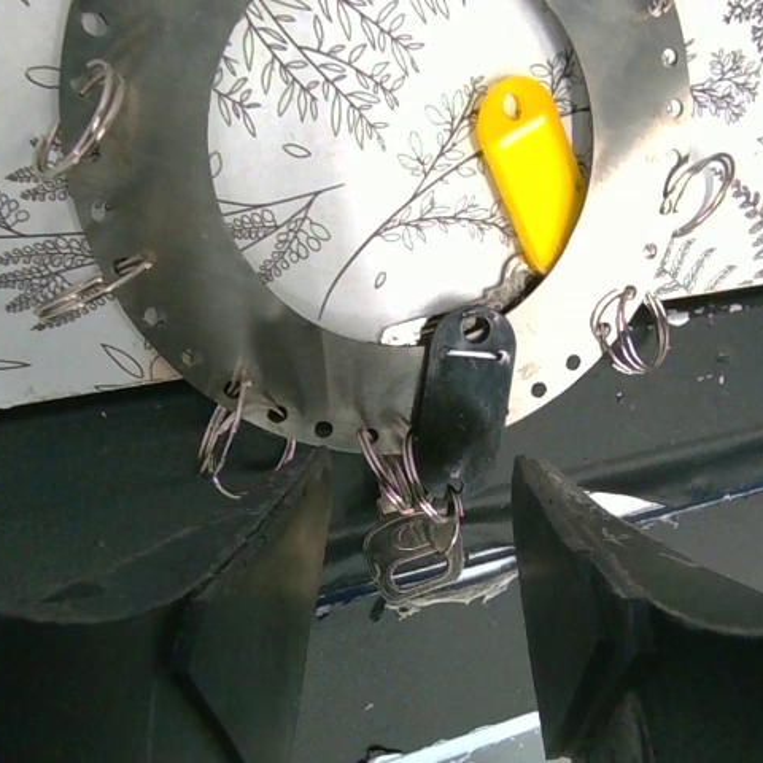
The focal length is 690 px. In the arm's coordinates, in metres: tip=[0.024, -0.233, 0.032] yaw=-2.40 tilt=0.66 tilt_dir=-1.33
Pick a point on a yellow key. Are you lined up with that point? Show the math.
Yellow key: pixel (520, 131)
Where the gripper would land, going straight down: (390, 443)
Offset right in the image ≈ 0.032 m
Offset up in the image ≈ 0.072 m
Image right, in the arm's axes = (cos(yaw), sin(yaw)) = (cos(-2.40), sin(-2.40)) = (-0.737, -0.675)
Image up, in the arm's axes = (-sin(yaw), cos(yaw)) = (0.675, -0.737)
Move = offset right · image right + offset up · image up = 0.032 · (-0.737, -0.675) + 0.072 · (0.675, -0.737) = (0.025, -0.075) m
Target = tip + move = (0.024, -0.233) + (0.025, -0.075) = (0.049, -0.308) m
Distance to move = √(0.025² + (-0.075)²) = 0.079 m
Lined up (within 0.02 m)? 0.079 ≥ 0.02, so no
